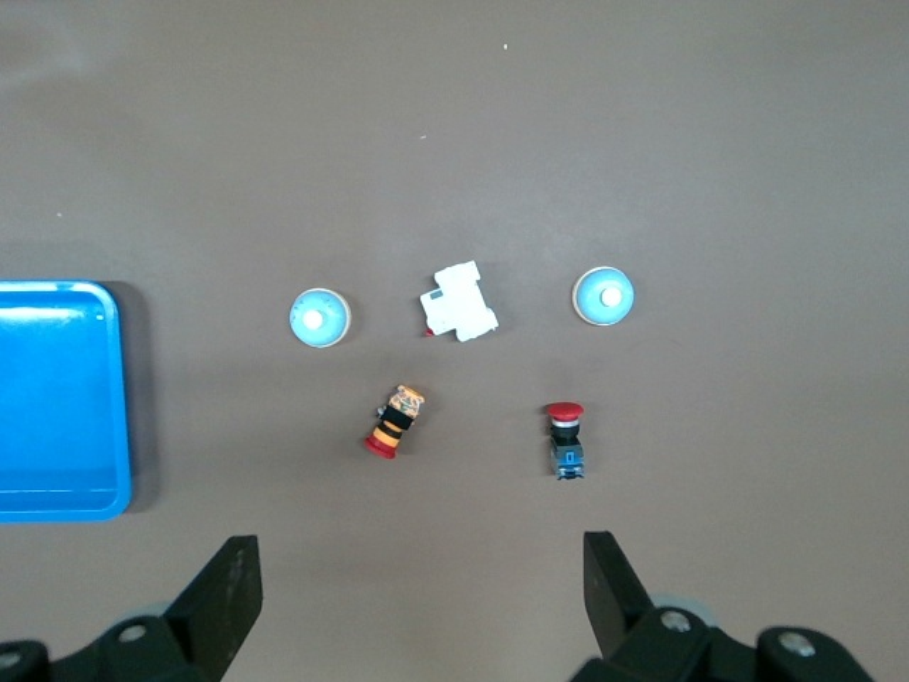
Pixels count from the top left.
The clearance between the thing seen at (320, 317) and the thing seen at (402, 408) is 8.1 centimeters.
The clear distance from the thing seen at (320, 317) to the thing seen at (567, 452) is 23.1 centimeters.
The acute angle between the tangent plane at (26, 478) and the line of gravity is 88 deg.
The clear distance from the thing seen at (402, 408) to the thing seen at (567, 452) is 13.3 centimeters.
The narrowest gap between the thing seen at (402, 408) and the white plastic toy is 6.5 centimeters.
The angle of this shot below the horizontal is 84 deg.
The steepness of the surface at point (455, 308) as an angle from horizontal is 1 deg.
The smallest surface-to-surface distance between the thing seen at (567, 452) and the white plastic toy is 10.5 centimeters.
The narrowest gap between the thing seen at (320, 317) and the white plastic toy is 7.8 centimeters.
